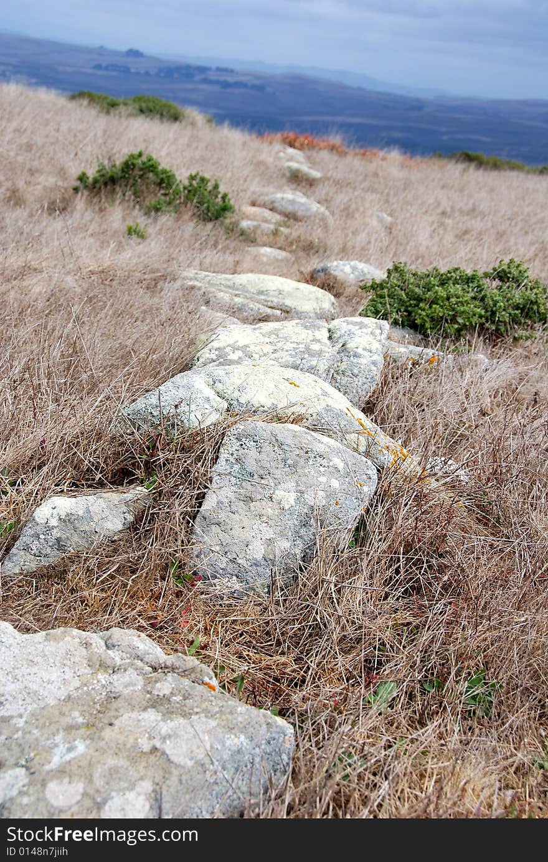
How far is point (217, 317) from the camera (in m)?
4.648
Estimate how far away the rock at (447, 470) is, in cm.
327.5
